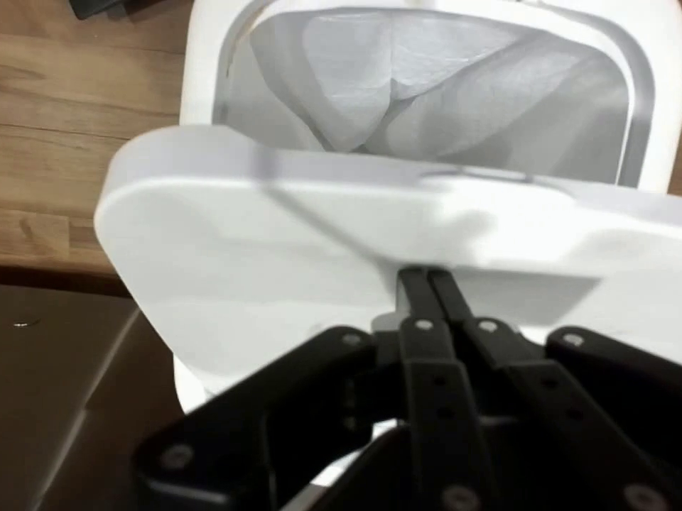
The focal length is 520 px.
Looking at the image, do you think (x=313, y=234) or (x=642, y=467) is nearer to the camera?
(x=642, y=467)

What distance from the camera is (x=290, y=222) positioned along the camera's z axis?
0.517 ft

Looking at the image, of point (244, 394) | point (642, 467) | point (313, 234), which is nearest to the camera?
point (642, 467)

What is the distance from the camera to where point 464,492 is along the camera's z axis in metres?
0.07

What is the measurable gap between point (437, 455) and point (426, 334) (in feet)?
0.17

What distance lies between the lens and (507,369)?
0.11 m

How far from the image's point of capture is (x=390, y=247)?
0.545ft

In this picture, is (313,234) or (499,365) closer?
(499,365)

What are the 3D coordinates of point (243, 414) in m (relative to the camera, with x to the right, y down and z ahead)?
(-0.018, 0.030, 0.097)

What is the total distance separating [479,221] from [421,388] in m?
0.07

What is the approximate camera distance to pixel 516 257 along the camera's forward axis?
167 mm

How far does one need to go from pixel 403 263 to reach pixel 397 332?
0.05m

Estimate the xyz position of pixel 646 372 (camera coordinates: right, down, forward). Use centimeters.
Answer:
(6.3, 2.4, 10.9)

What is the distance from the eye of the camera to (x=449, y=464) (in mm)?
76

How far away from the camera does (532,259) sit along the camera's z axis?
167 mm

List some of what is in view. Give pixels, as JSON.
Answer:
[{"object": "lid", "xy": [217, 284]}]

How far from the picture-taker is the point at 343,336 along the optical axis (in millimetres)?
123
